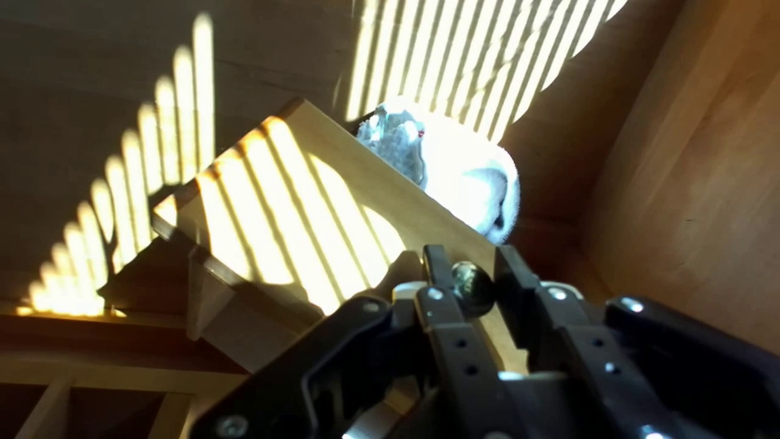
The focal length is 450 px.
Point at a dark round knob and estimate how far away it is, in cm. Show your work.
Pixel: (475, 292)
Edges: (460, 261), (486, 313)
Apparent size = √((486 − 460)² + (313 − 261)²) = 58 px
Real size ≈ 2.1 cm
Depth = focal length × real size / apparent size = 450 × 2.1 / 58 = 16.3 cm
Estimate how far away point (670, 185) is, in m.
0.326
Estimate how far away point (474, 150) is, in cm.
35.9
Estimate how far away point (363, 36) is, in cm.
32.8
